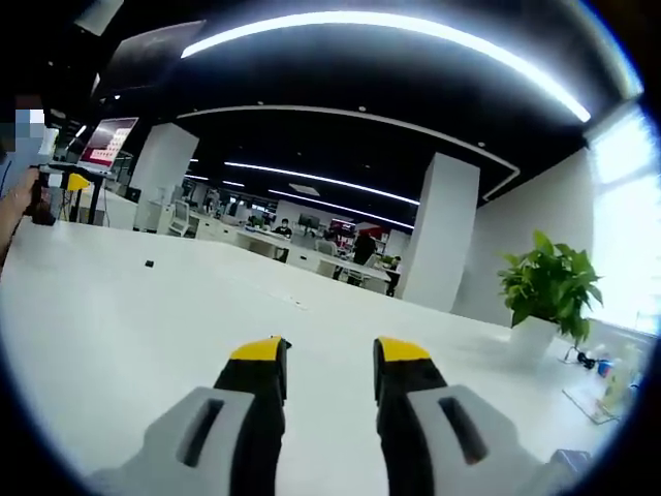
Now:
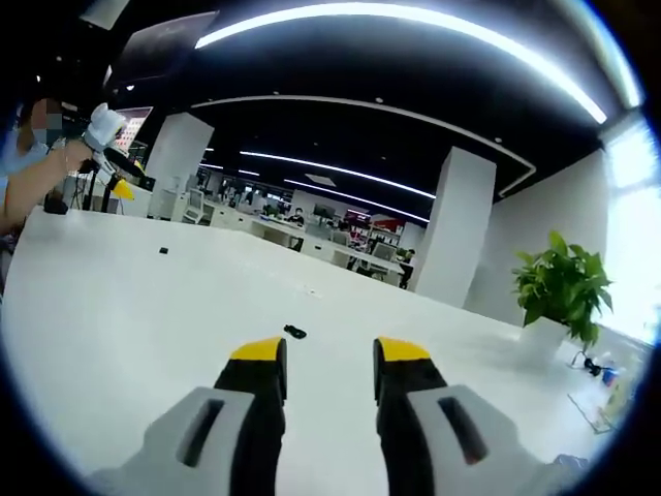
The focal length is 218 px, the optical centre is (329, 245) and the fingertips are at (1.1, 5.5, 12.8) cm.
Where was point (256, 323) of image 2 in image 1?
[247, 329]
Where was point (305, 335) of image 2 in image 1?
[290, 346]
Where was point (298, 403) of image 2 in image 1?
[297, 405]
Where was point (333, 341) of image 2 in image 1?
[324, 350]
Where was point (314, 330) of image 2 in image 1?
[302, 340]
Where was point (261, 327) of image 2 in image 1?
[253, 331]
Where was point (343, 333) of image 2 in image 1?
[332, 341]
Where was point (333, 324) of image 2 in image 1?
[323, 334]
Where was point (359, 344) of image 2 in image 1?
[349, 352]
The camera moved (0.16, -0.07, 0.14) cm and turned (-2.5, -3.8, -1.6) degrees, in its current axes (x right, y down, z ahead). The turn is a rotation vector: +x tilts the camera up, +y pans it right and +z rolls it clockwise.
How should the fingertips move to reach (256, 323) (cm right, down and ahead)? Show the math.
Same point in image 1: (247, 329)
Lens distortion: small
Without the rotation = (247, 329) rotated by (2.5, 3.8, 1.6) degrees = (262, 314)
Parallax in y = 314 − 323 = -9 px, too small to triangulate
Estimated depth ≈ 28.1 cm
Right of the camera ≈ -10.3 cm
Down from the camera ≈ 11.1 cm
From the fingertips = (right, down, depth) − fingertips = (-10.3, 11.1, 28.1) − (1.1, 5.5, 12.8) = (-11.4, 5.6, 15.3) cm
Would closing now pinch that exact spot? no
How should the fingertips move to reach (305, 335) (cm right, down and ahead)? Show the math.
Same point in image 1: (290, 346)
Lens distortion: small
Without the rotation = (290, 346) rotated by (2.5, 3.8, 1.6) degrees = (303, 333)
Parallax in x = 303 − 305 = -2 px, too small to triangulate
Estimated depth ≈ 29.6 cm
Right of the camera ≈ -3.6 cm
Down from the camera ≈ 13.1 cm
From the fingertips = (right, down, depth) − fingertips = (-3.6, 13.1, 29.6) − (1.1, 5.5, 12.8) = (-4.7, 7.6, 16.8) cm
Would closing now pinch that exact spot? no
